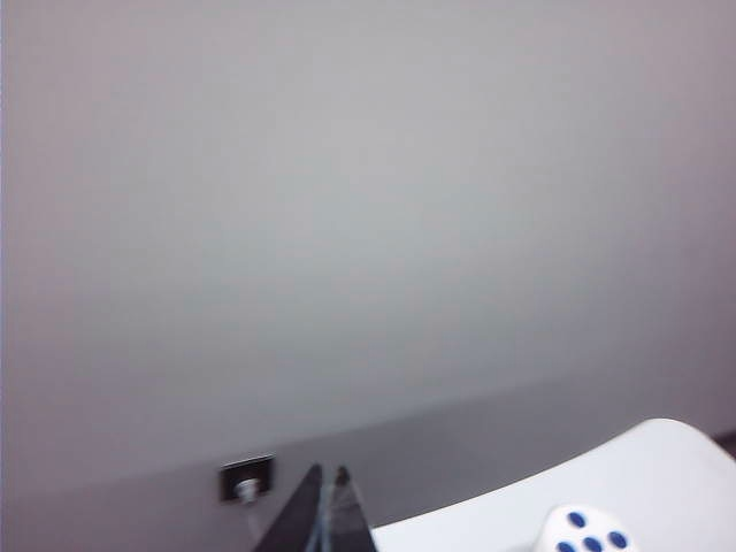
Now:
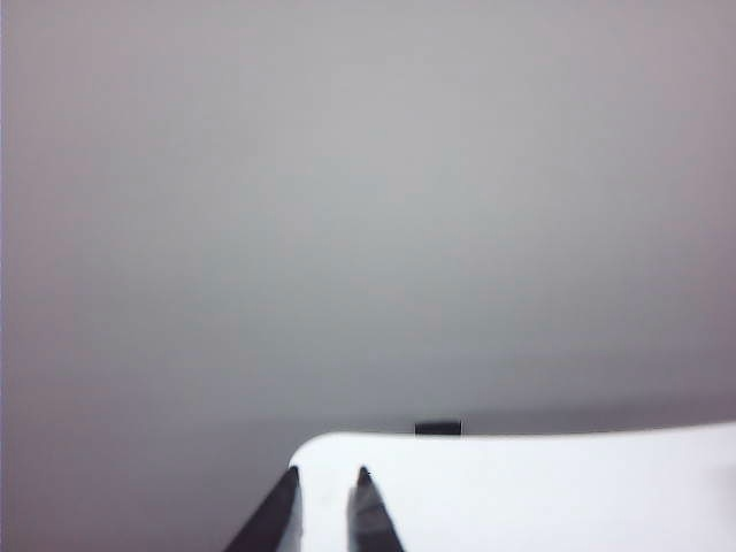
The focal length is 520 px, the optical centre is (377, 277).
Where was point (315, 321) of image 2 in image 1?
[87, 379]
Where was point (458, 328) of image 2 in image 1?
[269, 365]
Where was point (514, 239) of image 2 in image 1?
[328, 270]
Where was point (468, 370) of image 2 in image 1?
[281, 405]
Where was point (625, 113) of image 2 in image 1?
[435, 143]
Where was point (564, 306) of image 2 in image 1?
[377, 331]
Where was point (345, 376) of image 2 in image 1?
[133, 434]
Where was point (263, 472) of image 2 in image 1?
out of view
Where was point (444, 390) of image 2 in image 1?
[255, 429]
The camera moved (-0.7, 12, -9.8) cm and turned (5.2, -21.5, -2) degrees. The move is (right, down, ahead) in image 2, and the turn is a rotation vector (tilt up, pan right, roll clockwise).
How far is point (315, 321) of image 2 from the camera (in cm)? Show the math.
Same point in image 1: (87, 379)
Lens distortion: small
Without the rotation = (87, 379) rotated by (-5.2, 21.5, 2) degrees = (300, 408)
Shift in y = 408 - 321 = 87 px
Pixels from centre = 408 - 277 = 131 px
Depth = (focal length · move down - pixels from centre · move ahead) / shift = (520 · 12 - 131 · (-9.8)) / 87 = (6240 - (-1283.8)) / 87 = 7523.8 / 87 = 86.5 cm
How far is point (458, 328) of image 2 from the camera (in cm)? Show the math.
Same point in image 1: (269, 365)
Lens distortion: small
Without the rotation = (269, 365) rotated by (-5.2, 21.5, 2) degrees = (463, 414)
Shift in y = 414 - 328 = 86 px
Pixels from centre = 414 - 277 = 137 px
Depth = (focal length · move down - pixels from centre · move ahead) / shift = (520 · 12 - 137 · (-9.8)) / 86 = (6240 - (-1342.6)) / 86 = 7582.6 / 86 = 88.2 cm
